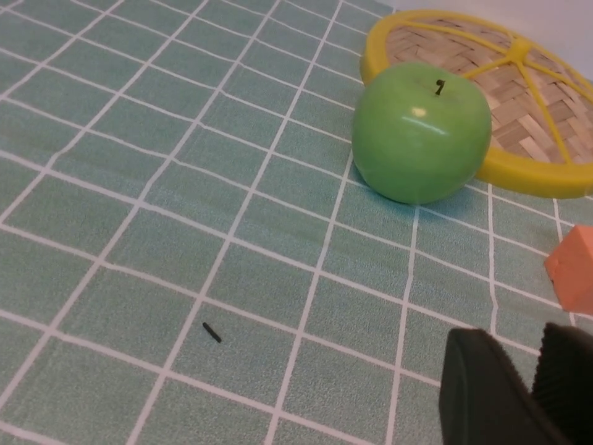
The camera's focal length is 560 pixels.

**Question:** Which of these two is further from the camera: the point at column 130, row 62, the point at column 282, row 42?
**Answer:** point at column 282, row 42

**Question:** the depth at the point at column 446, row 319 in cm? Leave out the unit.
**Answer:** 28.2

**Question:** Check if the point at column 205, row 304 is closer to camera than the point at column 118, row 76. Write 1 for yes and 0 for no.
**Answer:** 1

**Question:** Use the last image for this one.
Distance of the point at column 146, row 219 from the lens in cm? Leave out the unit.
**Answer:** 27.4

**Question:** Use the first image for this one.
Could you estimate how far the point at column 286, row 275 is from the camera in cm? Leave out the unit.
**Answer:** 27.3

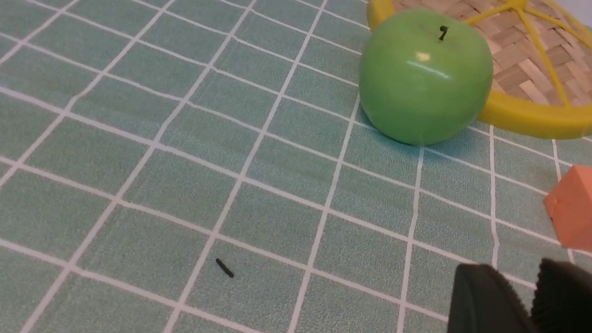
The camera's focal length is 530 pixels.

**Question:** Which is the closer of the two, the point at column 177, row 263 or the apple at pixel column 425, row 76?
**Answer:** point at column 177, row 263

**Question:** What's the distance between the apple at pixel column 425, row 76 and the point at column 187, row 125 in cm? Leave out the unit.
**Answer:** 13.3

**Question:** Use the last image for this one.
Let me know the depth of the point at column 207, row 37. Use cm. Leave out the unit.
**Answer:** 35.7

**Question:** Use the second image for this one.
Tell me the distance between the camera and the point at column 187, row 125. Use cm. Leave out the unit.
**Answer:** 29.6

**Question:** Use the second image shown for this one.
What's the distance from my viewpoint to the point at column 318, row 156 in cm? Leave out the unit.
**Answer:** 30.7

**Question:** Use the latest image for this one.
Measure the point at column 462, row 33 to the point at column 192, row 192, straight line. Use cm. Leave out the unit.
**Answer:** 17.6

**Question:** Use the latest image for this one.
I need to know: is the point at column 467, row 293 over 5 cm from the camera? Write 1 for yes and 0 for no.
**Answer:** 1

